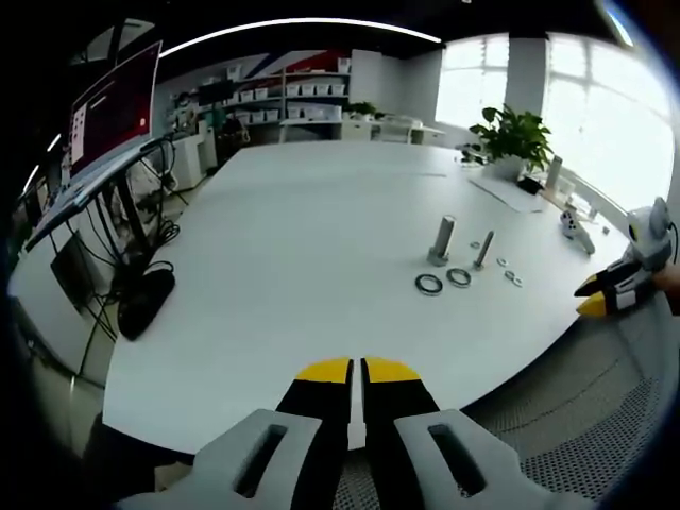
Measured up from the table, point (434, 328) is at 0 cm.
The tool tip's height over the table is 7 cm.
